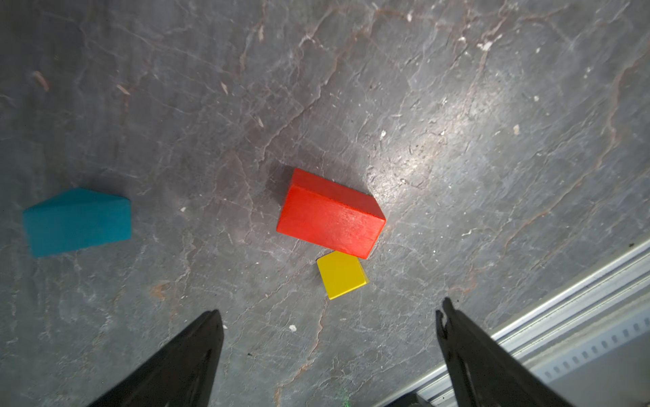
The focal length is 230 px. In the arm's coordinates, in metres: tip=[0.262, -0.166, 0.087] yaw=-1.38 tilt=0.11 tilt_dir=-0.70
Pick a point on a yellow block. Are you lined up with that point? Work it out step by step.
Yellow block: pixel (342, 274)
Spot straight below the gripper: (318, 228)
Offset right in the image ≈ 0.016 m
Offset up in the image ≈ -0.032 m
Image right, in the arm's axes = (cos(yaw), sin(yaw)) = (cos(-1.38), sin(-1.38)) = (0.190, -0.982)
Image up, in the arm's axes = (-sin(yaw), cos(yaw)) = (0.982, 0.190)
Move = offset right × image right + offset up × image up = 0.016 × (0.190, -0.982) + (-0.032) × (0.982, 0.190) = (-0.028, -0.022) m
New position = tip + move = (0.262, -0.166) + (-0.028, -0.022) = (0.234, -0.188) m
Distance to move = √((-0.028)² + (-0.022)²) = 0.036 m
Lined up (within 0.02 m)? 0.036 ≥ 0.02, so no
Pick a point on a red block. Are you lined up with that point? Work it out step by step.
Red block: pixel (330, 214)
Spot straight below the gripper: (318, 228)
Offset right in the image ≈ 0.007 m
Offset up in the image ≈ 0.023 m
Image right, in the arm's axes = (cos(yaw), sin(yaw)) = (cos(-1.38), sin(-1.38)) = (0.190, -0.982)
Image up, in the arm's axes = (-sin(yaw), cos(yaw)) = (0.982, 0.190)
Move = offset right × image right + offset up × image up = 0.007 × (0.190, -0.982) + 0.023 × (0.982, 0.190) = (0.024, -0.003) m
New position = tip + move = (0.262, -0.166) + (0.024, -0.003) = (0.286, -0.169) m
Distance to move = √(0.024² + (-0.003)²) = 0.024 m
Lined up (within 0.02 m)? 0.024 ≥ 0.02, so no
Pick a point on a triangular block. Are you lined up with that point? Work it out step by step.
Triangular block: pixel (77, 219)
Spot straight below the gripper: (318, 228)
Offset right in the image ≈ -0.140 m
Offset up in the image ≈ 0.023 m
Image right, in the arm's axes = (cos(yaw), sin(yaw)) = (cos(-1.38), sin(-1.38)) = (0.190, -0.982)
Image up, in the arm's axes = (-sin(yaw), cos(yaw)) = (0.982, 0.190)
Move = offset right × image right + offset up × image up = -0.140 × (0.190, -0.982) + 0.023 × (0.982, 0.190) = (-0.004, 0.142) m
New position = tip + move = (0.262, -0.166) + (-0.004, 0.142) = (0.258, -0.024) m
Distance to move = √((-0.004)² + 0.142²) = 0.142 m
Lined up (within 0.02 m)? 0.142 ≥ 0.02, so no
